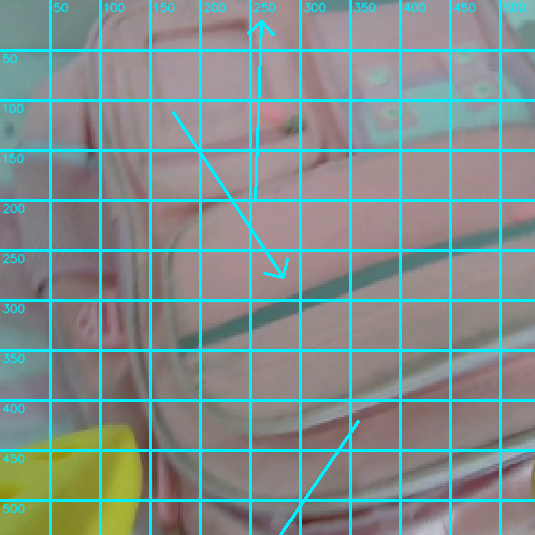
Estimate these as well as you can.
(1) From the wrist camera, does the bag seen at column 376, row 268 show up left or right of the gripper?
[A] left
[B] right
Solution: B
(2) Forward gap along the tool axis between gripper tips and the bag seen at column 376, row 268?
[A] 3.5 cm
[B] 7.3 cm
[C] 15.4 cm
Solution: C
